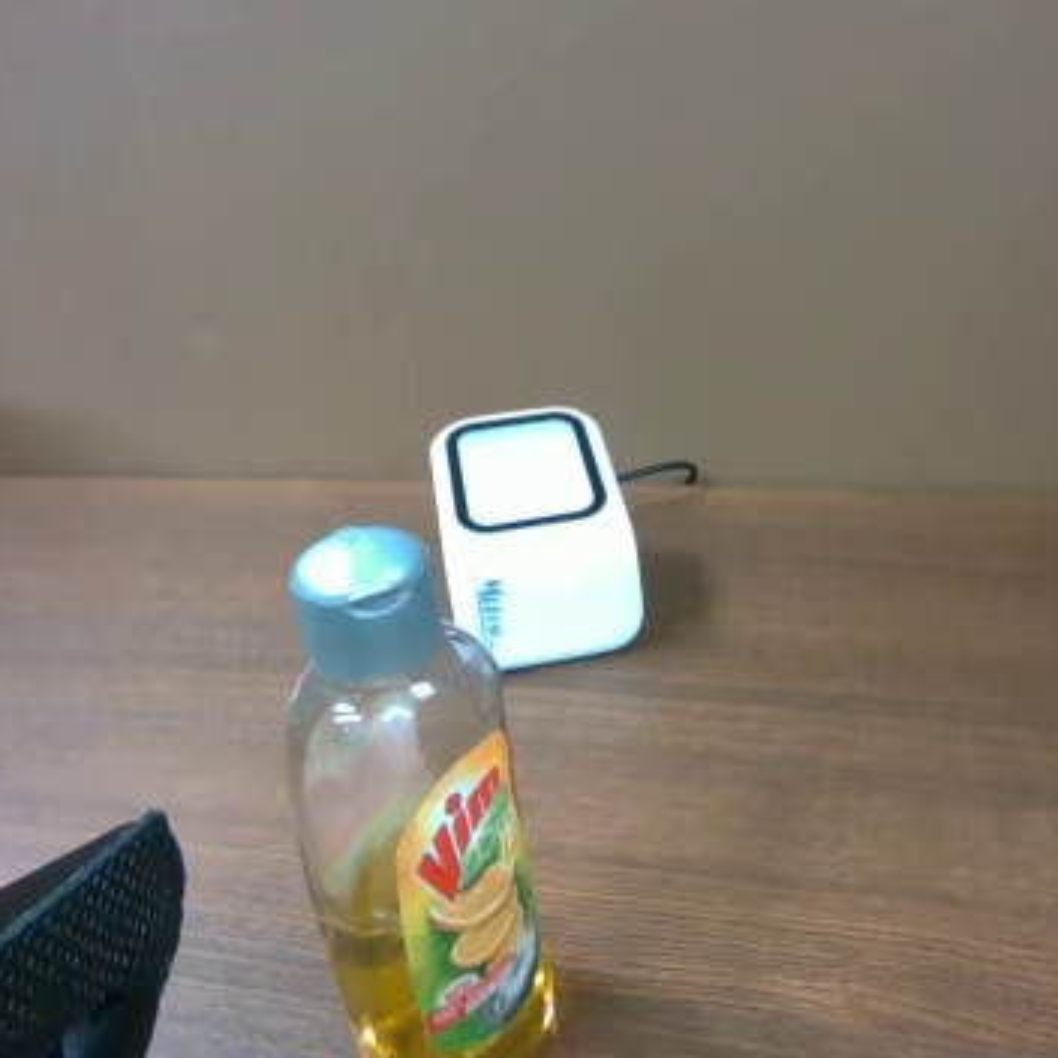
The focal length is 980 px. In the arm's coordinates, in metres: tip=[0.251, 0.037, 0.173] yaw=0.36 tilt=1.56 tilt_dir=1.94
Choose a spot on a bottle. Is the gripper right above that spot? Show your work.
Bottle: pixel (398, 728)
Spot straight below the gripper: below the image
Offset right in the image: about -0.065 m
Offset up in the image: about 0.114 m
Image right, in the arm's axes = (cos(yaw), sin(yaw)) = (cos(0.36), sin(0.36)) = (0.936, 0.352)
Image up, in the arm's axes = (-sin(yaw), cos(yaw)) = (-0.352, 0.936)
Move = offset right * image right + offset up * image up = -0.065 * (0.936, 0.352) + 0.114 * (-0.352, 0.936) = (-0.101, 0.084) m
Target = tip + move = (0.251, 0.037) + (-0.101, 0.084) = (0.150, 0.121) m
Length of the move = sqrt((-0.101)^2 + 0.084^2) = 0.131 m
Lined up (within 0.02 m)? 0.131 >= 0.02, so no
